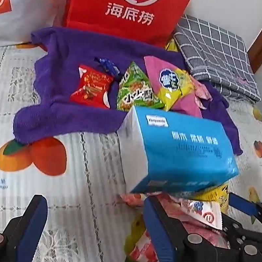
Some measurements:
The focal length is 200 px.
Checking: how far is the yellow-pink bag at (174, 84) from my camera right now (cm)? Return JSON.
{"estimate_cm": 31.6}
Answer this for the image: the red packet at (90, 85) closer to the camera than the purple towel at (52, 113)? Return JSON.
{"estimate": false}
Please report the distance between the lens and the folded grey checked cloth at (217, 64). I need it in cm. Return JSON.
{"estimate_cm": 46.2}
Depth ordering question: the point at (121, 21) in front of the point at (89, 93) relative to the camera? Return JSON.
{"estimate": false}
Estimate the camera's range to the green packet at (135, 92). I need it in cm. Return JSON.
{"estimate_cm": 28.8}
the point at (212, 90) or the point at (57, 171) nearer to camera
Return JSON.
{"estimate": "point at (57, 171)"}
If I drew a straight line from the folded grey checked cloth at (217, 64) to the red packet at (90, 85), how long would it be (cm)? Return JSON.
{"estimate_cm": 35.1}
